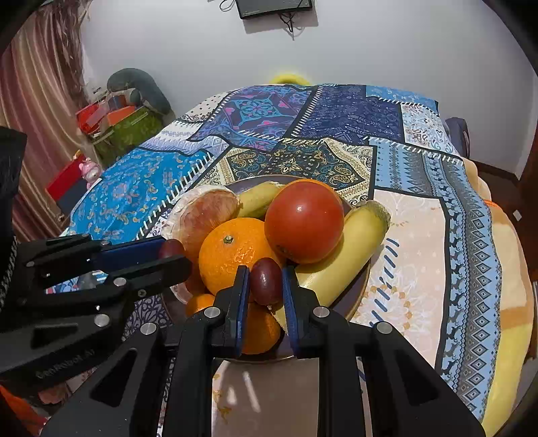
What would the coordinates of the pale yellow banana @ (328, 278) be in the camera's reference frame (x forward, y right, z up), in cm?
(12.5, 4.1, -3.5)
